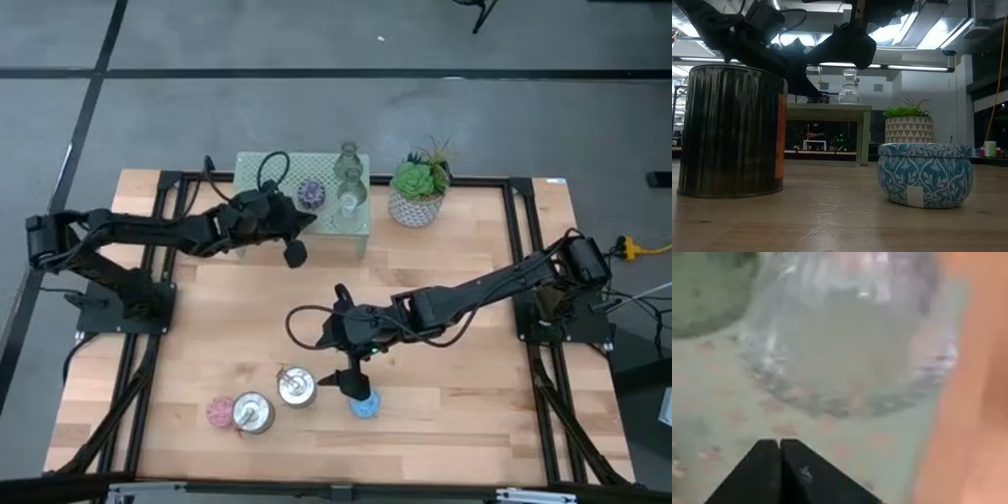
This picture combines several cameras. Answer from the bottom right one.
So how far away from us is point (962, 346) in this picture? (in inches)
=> 15.5in
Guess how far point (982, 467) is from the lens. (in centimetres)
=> 31.9cm
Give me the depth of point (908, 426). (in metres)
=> 0.152m
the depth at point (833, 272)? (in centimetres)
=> 14.6cm
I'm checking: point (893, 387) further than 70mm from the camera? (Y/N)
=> Y
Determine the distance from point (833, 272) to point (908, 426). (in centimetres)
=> 4.9cm
